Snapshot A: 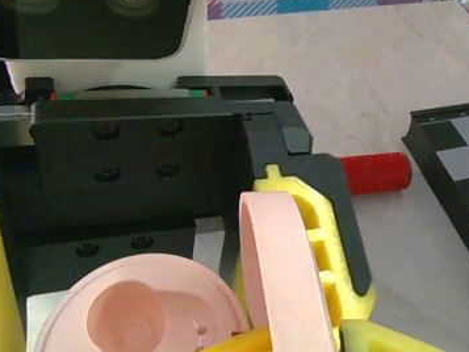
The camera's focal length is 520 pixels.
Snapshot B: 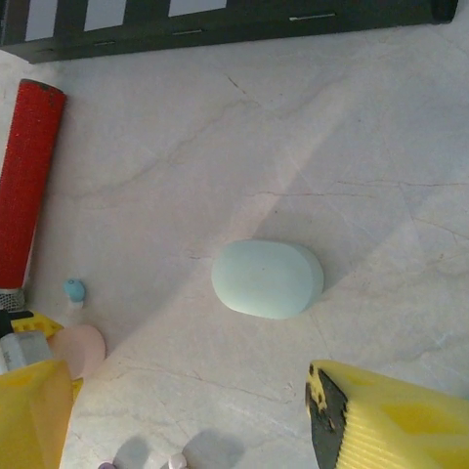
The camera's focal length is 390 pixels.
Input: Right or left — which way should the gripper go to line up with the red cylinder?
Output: left
